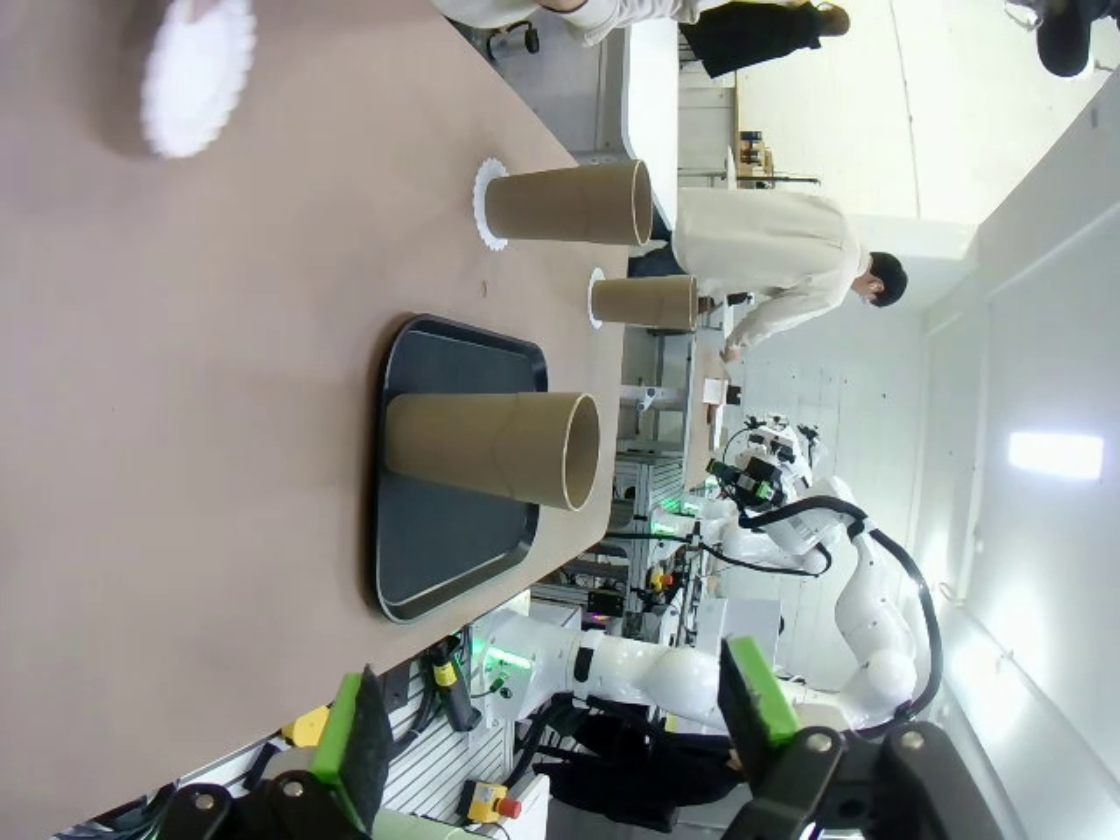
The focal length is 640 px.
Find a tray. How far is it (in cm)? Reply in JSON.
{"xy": [438, 541], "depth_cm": 58.7}
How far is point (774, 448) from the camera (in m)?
1.137
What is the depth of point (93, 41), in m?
0.204
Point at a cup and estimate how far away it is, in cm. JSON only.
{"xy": [527, 447], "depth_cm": 42.7}
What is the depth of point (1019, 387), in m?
2.913
